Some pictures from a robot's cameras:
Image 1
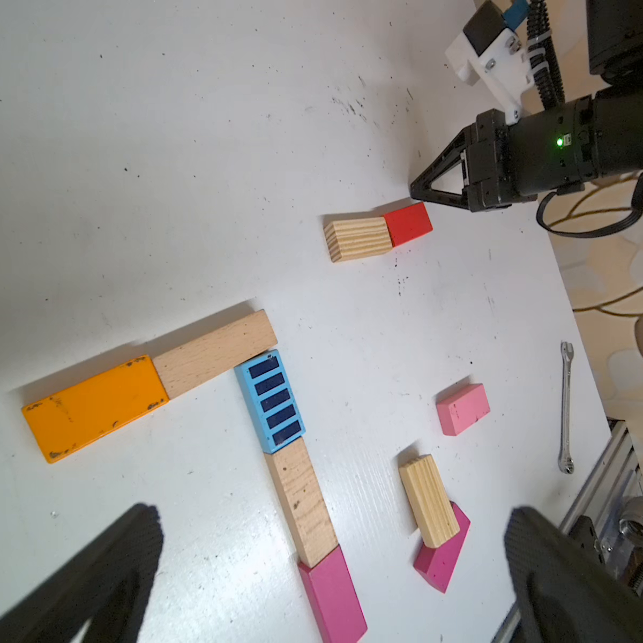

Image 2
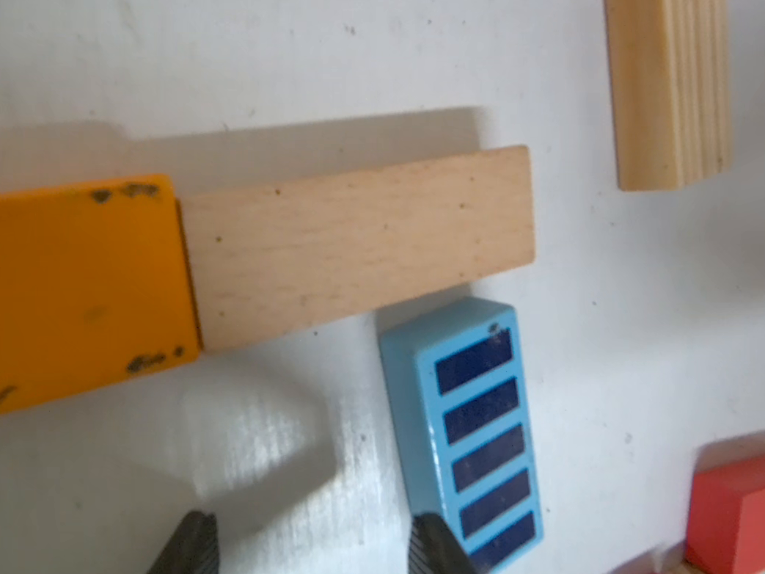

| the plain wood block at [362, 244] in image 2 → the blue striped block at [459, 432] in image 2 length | 4.6 cm |
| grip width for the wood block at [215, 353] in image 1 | 2.5 cm |
